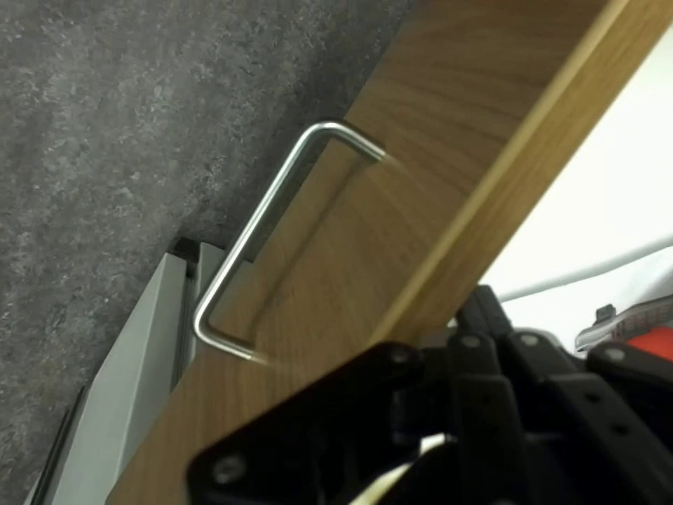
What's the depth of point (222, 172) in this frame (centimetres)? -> 98 centimetres
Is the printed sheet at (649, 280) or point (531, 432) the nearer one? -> point (531, 432)
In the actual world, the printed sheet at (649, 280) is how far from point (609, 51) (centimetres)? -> 25 centimetres
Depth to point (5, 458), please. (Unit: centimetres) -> 114 centimetres
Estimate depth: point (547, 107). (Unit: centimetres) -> 13 centimetres
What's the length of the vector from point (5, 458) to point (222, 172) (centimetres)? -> 78 centimetres
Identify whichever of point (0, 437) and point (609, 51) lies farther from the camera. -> point (0, 437)
